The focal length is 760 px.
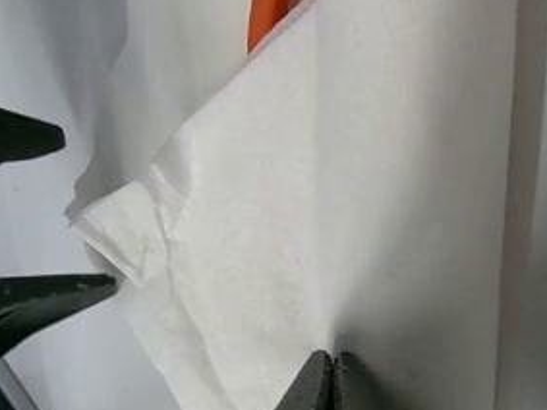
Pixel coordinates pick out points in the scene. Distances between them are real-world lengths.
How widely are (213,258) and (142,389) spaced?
0.14 meters

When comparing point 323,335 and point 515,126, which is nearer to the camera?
point 515,126

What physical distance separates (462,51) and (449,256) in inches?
1.35

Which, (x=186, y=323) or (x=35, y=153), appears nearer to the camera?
(x=186, y=323)

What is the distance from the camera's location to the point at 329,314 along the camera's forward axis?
0.15 meters

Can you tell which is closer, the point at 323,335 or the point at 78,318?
the point at 323,335

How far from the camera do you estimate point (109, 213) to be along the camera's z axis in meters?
0.21

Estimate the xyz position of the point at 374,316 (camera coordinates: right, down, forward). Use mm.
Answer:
(19, 21, 141)

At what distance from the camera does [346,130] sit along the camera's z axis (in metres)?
0.13

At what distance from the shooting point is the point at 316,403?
0.364ft

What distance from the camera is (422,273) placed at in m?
0.13

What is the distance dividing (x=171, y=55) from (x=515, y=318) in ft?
0.36

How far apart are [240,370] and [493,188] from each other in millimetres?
89

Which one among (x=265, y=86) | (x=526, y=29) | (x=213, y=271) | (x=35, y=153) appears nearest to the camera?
(x=526, y=29)

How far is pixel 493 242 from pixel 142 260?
112 mm

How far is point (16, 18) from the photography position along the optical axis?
0.28 meters

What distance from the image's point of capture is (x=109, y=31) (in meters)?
0.22

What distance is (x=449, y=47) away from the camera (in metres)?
0.12

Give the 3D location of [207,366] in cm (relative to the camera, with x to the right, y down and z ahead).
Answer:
(-1.7, 4.2, 19.8)

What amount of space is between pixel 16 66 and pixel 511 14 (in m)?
0.23

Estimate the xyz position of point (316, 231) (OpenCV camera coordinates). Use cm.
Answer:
(0.8, 0.5, 14.9)

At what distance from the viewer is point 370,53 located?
12.3 cm

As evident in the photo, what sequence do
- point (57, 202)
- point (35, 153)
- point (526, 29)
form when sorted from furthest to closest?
point (57, 202) → point (35, 153) → point (526, 29)
